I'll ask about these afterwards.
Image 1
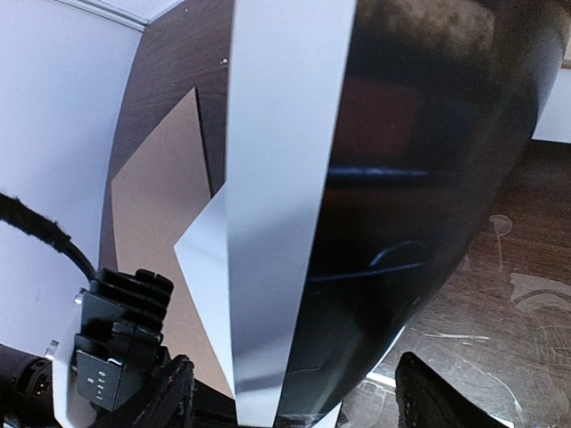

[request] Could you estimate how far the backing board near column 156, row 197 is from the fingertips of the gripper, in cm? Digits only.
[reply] 38.1
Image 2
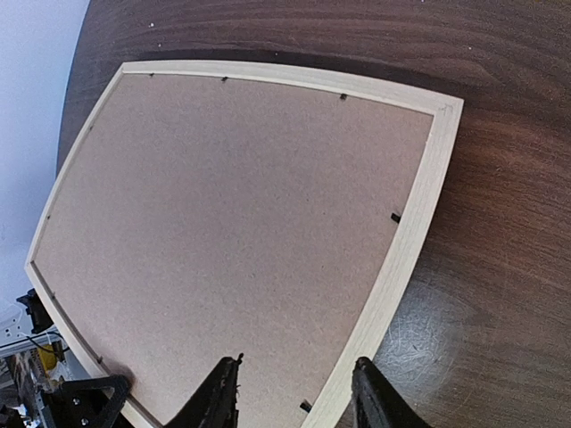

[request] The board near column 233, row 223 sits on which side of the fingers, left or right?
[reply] left
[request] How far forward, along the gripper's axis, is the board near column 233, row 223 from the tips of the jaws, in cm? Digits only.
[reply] 14.3
